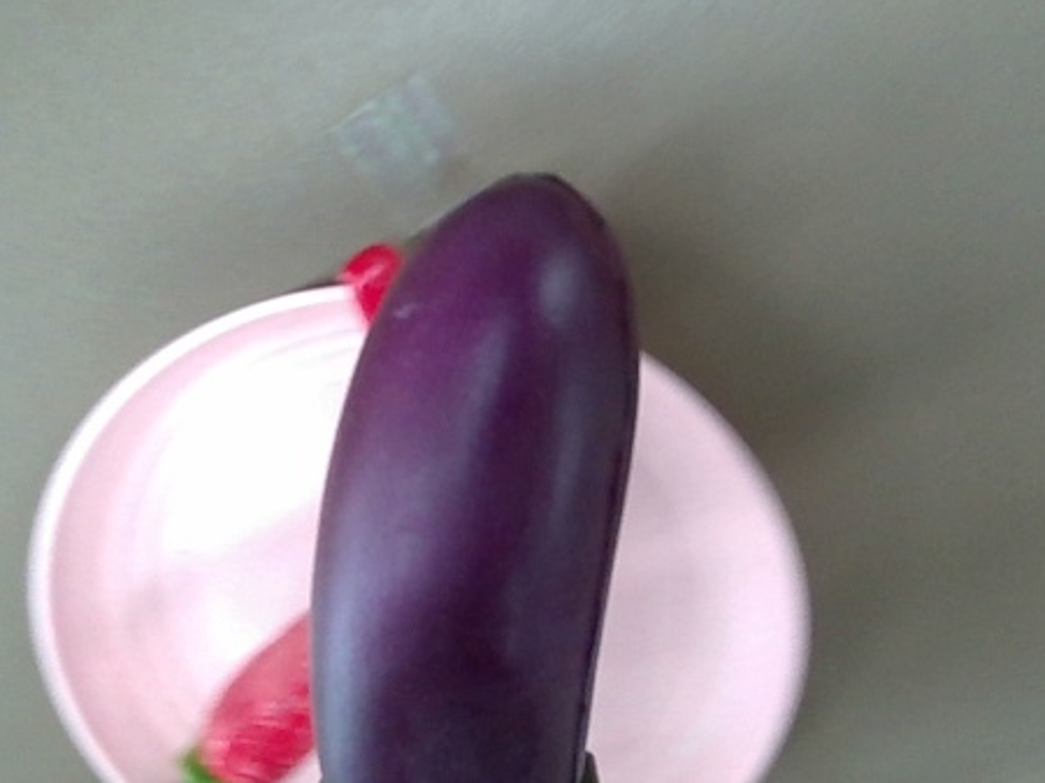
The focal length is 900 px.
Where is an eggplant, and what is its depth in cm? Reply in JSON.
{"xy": [472, 507], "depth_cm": 10.6}
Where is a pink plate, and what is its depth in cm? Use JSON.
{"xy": [173, 544], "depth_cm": 25.0}
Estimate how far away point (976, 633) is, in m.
0.265
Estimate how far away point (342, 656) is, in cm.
11.5
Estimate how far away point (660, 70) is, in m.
0.203
